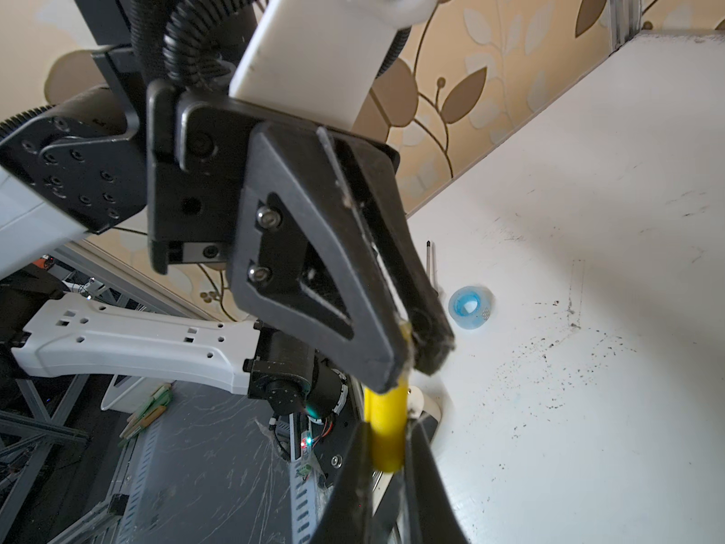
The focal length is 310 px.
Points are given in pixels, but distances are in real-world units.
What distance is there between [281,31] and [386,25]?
35 millimetres

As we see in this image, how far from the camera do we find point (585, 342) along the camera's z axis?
0.976 feet

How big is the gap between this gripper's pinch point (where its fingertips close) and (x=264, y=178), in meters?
0.08

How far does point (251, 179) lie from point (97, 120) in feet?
0.40

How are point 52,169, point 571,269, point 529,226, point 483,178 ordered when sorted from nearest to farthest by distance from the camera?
point 52,169
point 571,269
point 529,226
point 483,178

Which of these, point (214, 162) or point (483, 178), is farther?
point (483, 178)

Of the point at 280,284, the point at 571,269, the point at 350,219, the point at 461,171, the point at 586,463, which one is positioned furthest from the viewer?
the point at 461,171

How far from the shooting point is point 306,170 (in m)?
0.09

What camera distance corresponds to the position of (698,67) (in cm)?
39.1

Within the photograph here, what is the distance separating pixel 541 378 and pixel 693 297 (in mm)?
155

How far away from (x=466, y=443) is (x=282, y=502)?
250 millimetres

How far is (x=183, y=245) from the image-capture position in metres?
0.12

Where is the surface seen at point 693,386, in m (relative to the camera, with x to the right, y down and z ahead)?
(0.276, 0.090, 0.234)

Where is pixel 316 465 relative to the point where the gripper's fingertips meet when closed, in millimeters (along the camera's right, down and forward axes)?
(-62, 177, 296)

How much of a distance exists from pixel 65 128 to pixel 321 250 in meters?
0.16

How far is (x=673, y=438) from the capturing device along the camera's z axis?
22.6cm

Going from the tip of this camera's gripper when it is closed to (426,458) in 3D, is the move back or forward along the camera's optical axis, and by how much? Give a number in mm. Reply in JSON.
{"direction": "back", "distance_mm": 20}

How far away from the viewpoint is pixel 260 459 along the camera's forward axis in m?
0.47

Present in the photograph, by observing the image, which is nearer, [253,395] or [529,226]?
[253,395]

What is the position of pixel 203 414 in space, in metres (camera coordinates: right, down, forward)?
(-0.299, 0.253, 0.615)

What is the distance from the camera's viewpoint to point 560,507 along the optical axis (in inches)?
9.72

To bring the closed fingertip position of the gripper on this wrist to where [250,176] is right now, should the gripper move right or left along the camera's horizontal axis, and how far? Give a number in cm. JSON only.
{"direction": "left", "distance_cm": 4.2}

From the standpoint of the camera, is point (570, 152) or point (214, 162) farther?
point (570, 152)

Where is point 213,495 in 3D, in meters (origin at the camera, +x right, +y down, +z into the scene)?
(-0.220, 0.312, 0.483)

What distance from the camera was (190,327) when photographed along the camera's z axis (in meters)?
0.34

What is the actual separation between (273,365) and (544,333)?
29.8cm

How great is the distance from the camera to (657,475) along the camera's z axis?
22.1 centimetres
